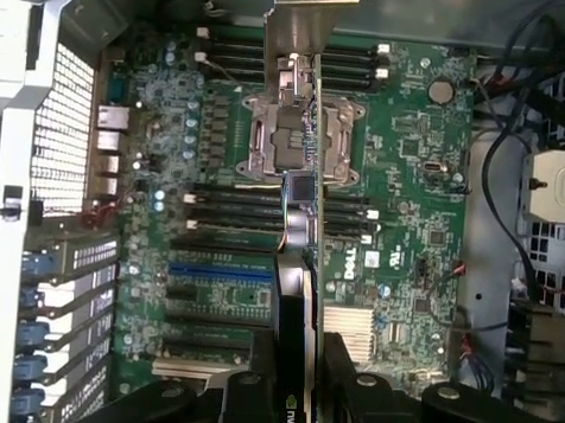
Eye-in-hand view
pixel (198, 93) depth from viewpoint (centimetres): 38.6
pixel (262, 370) range from camera (centimetres): 12.2
estimated depth of pixel (277, 199) (centimetres): 38.6
camera depth of pixel (515, 313) (centimetres): 35.2
pixel (17, 296) depth (centimetres): 23.8
real distance pixel (515, 313) to pixel (17, 296) (centimetres): 33.1
pixel (264, 337) camera distance (centimetres): 14.8
